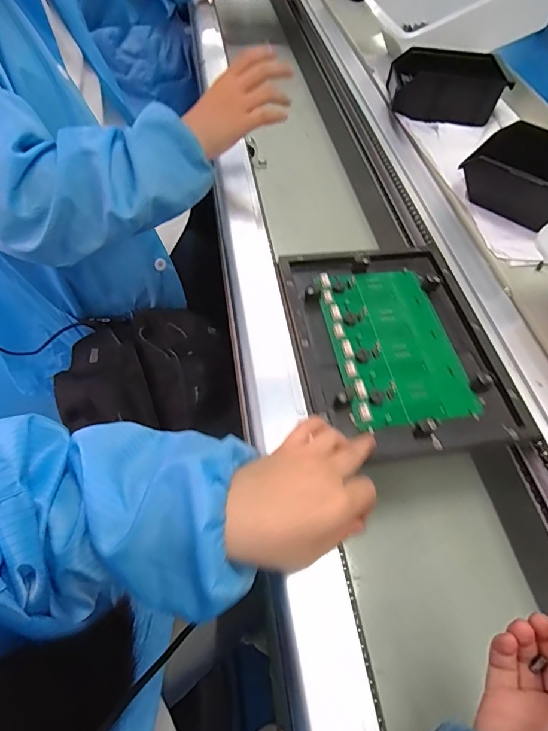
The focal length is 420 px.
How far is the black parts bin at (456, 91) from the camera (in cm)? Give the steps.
Endpoints: (389, 73), (512, 84)
Physical size: about 19.3 cm
Size in the image = sqrt((512 - 389)^2 + (84 - 73)^2) = 123 px
Distance = focal length * physical size / size in the image = 420 * 19.3 / 123 = 65.9 cm
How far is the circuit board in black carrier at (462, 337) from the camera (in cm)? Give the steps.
Endpoints: (279, 260), (538, 435)
Physical size: about 31.2 cm
Size in the image = sqrt((538 - 279)^2 + (435 - 260)^2) = 313 px
Distance = focal length * physical size / size in the image = 420 * 31.2 / 313 = 41.9 cm
